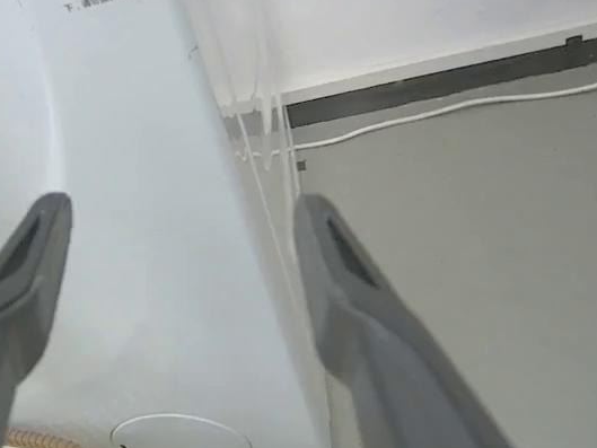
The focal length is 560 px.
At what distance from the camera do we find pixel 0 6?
20.8 cm

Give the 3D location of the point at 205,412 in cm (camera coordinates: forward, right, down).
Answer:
(40.6, -6.8, 13.6)

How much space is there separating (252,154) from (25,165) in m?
0.125

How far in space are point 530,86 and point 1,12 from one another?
0.766 metres

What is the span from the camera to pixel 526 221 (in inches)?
26.64

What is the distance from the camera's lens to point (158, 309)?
323 millimetres

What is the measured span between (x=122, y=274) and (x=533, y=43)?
697mm

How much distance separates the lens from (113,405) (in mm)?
397

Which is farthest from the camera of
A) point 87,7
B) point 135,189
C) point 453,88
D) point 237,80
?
point 453,88

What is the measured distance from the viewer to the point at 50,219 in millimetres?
91

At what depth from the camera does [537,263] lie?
637 mm

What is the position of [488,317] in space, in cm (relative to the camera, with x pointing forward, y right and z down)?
(60.2, 17.8, 8.9)

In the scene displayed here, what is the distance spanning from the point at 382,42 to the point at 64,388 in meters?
0.622

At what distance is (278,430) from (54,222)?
0.370 meters

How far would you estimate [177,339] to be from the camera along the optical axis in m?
0.344

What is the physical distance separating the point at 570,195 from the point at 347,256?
2.160 ft

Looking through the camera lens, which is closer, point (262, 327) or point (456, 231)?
point (262, 327)

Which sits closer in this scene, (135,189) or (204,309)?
(135,189)

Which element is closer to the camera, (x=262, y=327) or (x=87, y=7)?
(x=87, y=7)

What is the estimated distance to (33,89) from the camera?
9.24 inches

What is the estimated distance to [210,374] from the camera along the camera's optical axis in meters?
0.373

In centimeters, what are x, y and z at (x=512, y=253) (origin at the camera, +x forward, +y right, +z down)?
(64.9, 21.8, 2.8)

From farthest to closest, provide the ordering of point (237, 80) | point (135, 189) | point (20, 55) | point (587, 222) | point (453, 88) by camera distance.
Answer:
point (453, 88) > point (587, 222) > point (237, 80) > point (135, 189) > point (20, 55)
